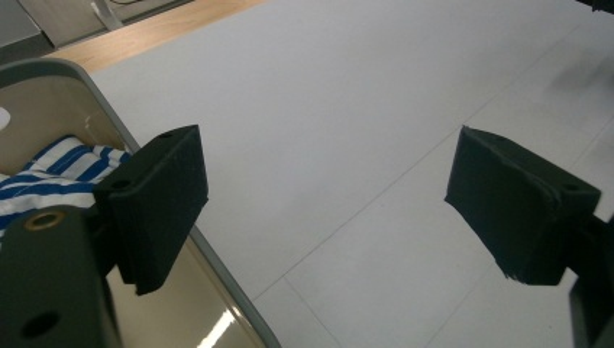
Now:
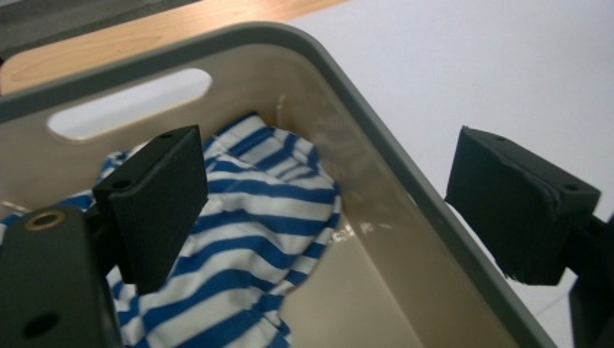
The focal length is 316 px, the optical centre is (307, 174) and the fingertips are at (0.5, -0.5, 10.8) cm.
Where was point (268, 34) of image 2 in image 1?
[47, 67]
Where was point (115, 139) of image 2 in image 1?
out of view
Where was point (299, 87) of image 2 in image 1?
[92, 107]
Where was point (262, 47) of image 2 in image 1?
[48, 78]
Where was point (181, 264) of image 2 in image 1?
out of view
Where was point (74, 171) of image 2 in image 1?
out of view
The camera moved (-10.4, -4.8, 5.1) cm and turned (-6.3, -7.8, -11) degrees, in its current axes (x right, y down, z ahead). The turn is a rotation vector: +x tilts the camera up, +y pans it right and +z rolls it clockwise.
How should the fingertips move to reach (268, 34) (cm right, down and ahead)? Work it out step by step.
Same point in image 1: (47, 67)
Lens distortion: small
Without the rotation = (47, 67) rotated by (6.3, 7.8, 11) degrees = (128, -4)
Shift in x = 128 − 268 = -140 px
Pixels from centre = 128 − 307 = -179 px
Depth = (focal length × move right − pixels from centre × move ahead) ÷ shift = (316 × (-10.4) − (-179) × 5.1) ÷ (-140) = (-3286.4 − (-912.9)) ÷ (-140) = -2373.5 ÷ (-140) = 17.0 cm
Right of the camera = (x − centre x) × depth ÷ focal length = (268 − 307) × 17.0 ÷ 316 = -2.1 cm
Down from the camera = (y − centre y) × depth ÷ focal length = (34 − 174) × 17.0 ÷ 316 = -7.5 cm
From the fingertips = (right, down, depth) − fingertips = (-2.1, -7.5, 17.0) − (0.5, -0.5, 10.8) = (-2.6, -7.0, 6.2) cm
Between the fingers? no
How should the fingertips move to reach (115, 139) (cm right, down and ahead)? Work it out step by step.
Same point in image 1: out of view, so can't triangulate
Depth by eye ≈ 17.4 cm
Right of the camera = (x − centre x) × depth ÷ focal length = (115 − 307) × 17.4 ÷ 316 = -10.6 cm
Down from the camera = (y − centre y) × depth ÷ focal length = (139 − 174) × 17.4 ÷ 316 = -1.9 cm
From the fingertips = (right, down, depth) − fingertips = (-10.6, -1.9, 17.4) − (0.5, -0.5, 10.8) = (-11.1, -1.4, 6.6) cm
Between the fingers? no
